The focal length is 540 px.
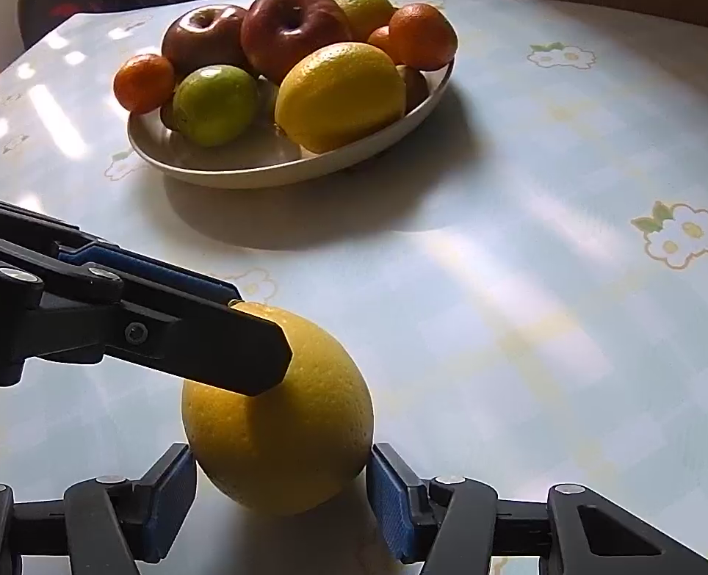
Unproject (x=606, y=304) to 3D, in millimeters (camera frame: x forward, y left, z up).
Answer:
(202, -101, -5)

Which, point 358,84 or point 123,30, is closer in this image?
point 358,84

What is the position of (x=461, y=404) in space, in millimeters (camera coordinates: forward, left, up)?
(188, -38, -41)

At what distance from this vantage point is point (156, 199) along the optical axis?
29.4 centimetres

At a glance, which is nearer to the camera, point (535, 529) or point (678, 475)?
point (535, 529)

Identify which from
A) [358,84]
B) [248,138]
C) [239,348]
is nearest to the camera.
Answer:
[239,348]

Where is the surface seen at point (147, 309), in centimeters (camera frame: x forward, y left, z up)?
(11.2, 4.4, -0.4)

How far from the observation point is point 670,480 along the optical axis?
0.154 metres

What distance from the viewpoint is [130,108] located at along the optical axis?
0.973 feet

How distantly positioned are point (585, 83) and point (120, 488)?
0.323m

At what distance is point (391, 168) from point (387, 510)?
19.3 centimetres

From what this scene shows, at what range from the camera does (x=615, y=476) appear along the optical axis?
16.0cm

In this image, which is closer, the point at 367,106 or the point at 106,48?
the point at 367,106

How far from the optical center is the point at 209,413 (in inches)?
4.94

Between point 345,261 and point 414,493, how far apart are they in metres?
0.147

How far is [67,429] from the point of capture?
8.14 inches

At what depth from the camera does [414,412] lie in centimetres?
19.0

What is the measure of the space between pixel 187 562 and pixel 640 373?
0.174 m

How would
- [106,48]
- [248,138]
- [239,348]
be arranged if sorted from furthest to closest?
[106,48]
[248,138]
[239,348]

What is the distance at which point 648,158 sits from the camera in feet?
0.819

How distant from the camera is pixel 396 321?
21.6 cm

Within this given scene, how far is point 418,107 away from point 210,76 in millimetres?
114

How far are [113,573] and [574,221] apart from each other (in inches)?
8.86
